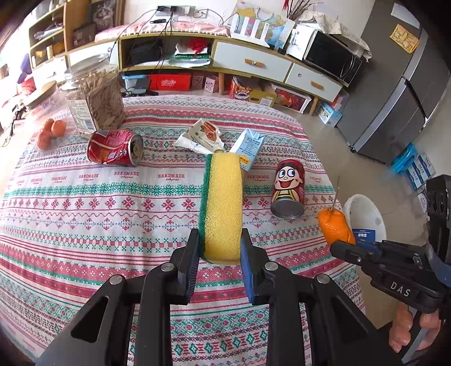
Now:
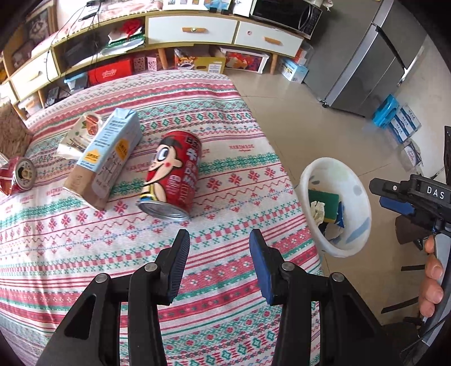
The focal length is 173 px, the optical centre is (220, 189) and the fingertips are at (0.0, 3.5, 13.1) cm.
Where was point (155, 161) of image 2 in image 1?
[286, 176]
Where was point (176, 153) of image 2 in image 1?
[299, 174]
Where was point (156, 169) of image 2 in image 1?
[289, 181]
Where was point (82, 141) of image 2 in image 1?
[202, 142]
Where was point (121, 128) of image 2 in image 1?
[258, 146]
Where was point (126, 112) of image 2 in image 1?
[257, 134]
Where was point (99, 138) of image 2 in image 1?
[243, 147]
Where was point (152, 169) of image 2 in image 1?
[285, 180]
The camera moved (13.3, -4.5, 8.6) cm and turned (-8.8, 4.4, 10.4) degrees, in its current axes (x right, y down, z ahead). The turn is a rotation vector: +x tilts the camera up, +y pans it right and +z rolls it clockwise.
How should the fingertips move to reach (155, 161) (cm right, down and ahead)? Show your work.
Match in image 1: (286, 176)
Lens distortion: too large to triangulate
Depth by eye ≈ 15.5 cm
Right of the camera ≈ -6.2 cm
Down from the camera ≈ -2.7 cm
From the fingertips = (right, down, depth) − fingertips = (-6.2, -2.7, 15.5) − (0.0, 3.5, 13.1) = (-6.2, -6.2, 2.4) cm
Between the fingers? no
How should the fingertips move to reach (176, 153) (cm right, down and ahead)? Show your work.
Match in image 1: (299, 174)
Lens distortion: too large to triangulate
Depth by eye ≈ 15.6 cm
Right of the camera ≈ -4.1 cm
Down from the camera ≈ -3.5 cm
From the fingertips = (right, down, depth) − fingertips = (-4.1, -3.5, 15.6) − (0.0, 3.5, 13.1) = (-4.1, -7.0, 2.5) cm
Between the fingers? no
